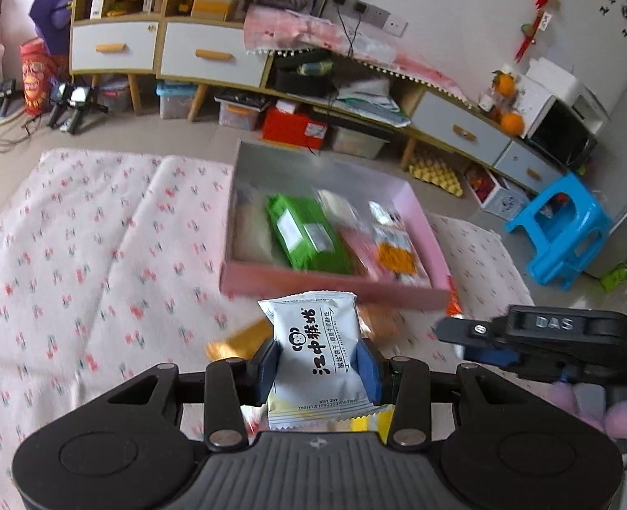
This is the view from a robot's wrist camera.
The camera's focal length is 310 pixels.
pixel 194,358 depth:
22.9cm.
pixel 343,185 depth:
43.3cm.
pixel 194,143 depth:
96.8cm.
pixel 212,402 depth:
7.2cm.
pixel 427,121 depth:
105.4cm.
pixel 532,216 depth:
117.8cm.
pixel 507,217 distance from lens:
135.5cm.
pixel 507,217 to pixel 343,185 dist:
132.1cm.
